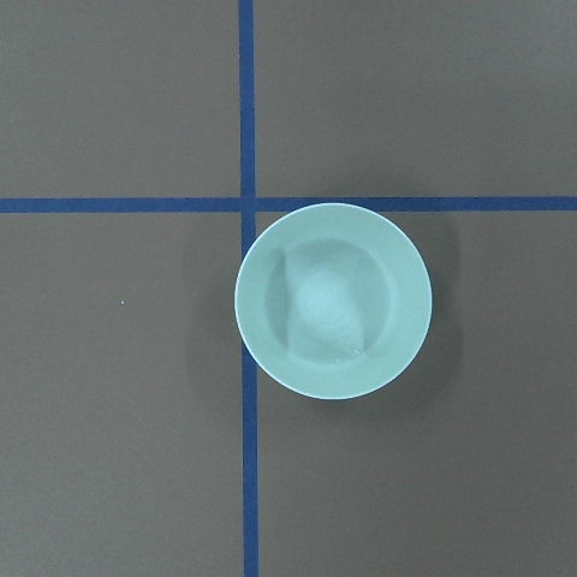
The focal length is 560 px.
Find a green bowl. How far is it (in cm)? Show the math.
Position in the image: (334, 297)
Opposite edges: (235, 301), (430, 301)
Size in the image = 430 - 235 = 195 px
Actual size ≈ 12.2 cm
Depth = focal length * actual size / size in the image = 560 * 12.2 / 195 = 35.0 cm
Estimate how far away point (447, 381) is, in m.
0.388
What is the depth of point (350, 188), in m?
0.390
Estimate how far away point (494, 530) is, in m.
0.384
